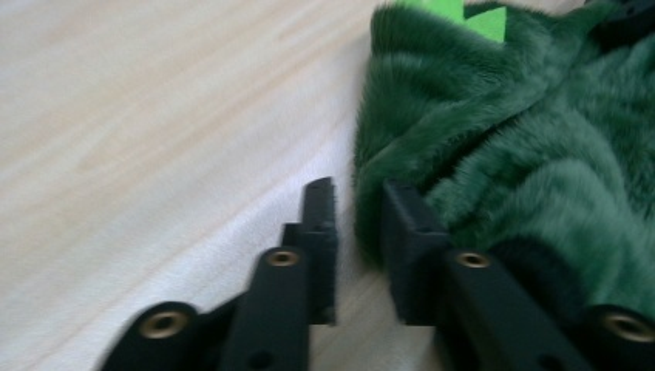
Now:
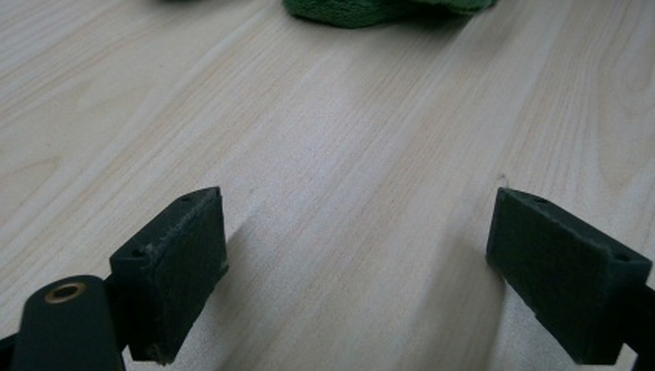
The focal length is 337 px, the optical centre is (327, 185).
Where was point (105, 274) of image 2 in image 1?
on the gripper
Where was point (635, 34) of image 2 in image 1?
out of view
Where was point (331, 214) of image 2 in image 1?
out of view
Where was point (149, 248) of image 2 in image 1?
on the gripper
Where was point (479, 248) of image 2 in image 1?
moved
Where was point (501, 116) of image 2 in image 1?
out of view
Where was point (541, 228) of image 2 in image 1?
on the gripper
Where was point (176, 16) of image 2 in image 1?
out of view
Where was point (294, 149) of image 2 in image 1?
out of view
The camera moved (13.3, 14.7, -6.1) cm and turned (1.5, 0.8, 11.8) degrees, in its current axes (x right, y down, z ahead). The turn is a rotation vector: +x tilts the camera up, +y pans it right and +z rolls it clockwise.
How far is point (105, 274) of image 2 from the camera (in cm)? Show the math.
Same point in image 1: it moves with the camera, so can't triangulate
Estimated depth: about 10.1 cm
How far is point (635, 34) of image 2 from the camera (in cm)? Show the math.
Same point in image 1: out of view, so can't triangulate
Estimated depth: about 15.0 cm
